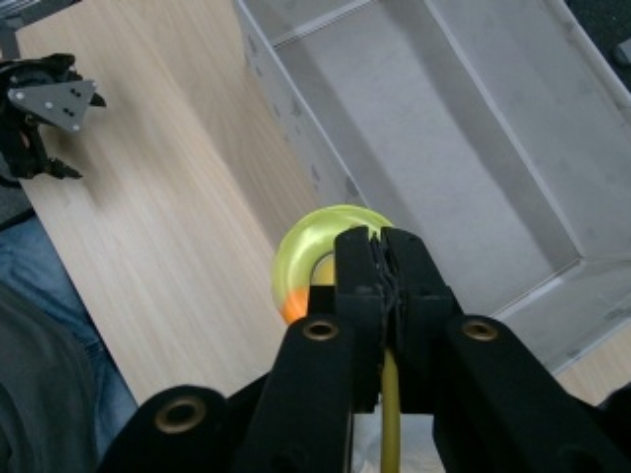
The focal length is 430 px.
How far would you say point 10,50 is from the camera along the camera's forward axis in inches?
22.31

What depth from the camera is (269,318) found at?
1.731 ft

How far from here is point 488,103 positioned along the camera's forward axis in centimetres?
56.9

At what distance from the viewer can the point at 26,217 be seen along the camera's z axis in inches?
25.64

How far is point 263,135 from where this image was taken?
562mm

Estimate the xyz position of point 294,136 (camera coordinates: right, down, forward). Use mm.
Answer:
(-22, -110, 473)

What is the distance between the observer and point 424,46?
57.9 centimetres

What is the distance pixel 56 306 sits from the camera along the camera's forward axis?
1.840ft

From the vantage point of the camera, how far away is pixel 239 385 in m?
0.516

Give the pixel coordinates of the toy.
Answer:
(308,249)

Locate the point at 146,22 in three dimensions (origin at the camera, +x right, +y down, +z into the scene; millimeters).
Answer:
(-225, -287, 581)

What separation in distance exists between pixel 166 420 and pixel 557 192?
1.944ft

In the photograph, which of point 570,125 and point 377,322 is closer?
point 377,322

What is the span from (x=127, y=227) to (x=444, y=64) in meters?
0.469

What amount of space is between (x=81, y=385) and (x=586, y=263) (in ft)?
2.125

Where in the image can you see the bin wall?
(314, 166)

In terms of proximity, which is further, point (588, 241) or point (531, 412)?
point (588, 241)

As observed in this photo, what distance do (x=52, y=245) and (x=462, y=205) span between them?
528 millimetres

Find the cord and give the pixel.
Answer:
(389, 414)

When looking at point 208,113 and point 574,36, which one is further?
point 208,113
